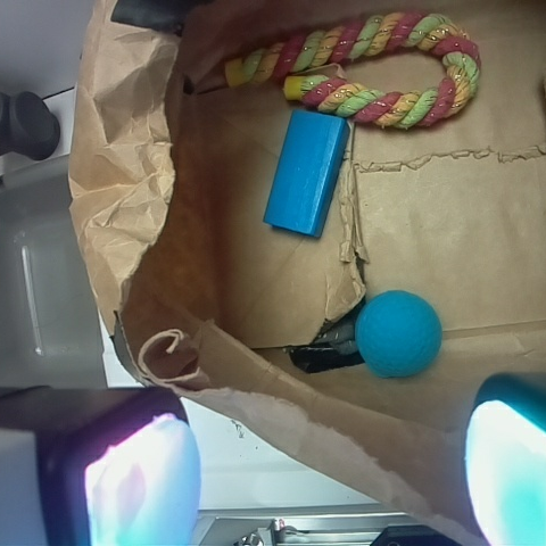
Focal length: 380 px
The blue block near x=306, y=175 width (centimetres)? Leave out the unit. 3.1
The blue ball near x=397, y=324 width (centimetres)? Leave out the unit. 4.0
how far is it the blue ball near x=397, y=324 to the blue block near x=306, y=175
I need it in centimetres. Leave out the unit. 8.8
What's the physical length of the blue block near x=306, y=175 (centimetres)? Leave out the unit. 6.1
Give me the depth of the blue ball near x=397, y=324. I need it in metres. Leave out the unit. 0.171
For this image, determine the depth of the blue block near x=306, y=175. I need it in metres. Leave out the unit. 0.193
